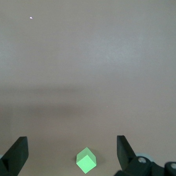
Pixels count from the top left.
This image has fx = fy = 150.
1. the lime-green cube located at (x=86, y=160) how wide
Approx. 7.9 cm.
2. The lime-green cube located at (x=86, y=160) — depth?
Approx. 60.8 cm.
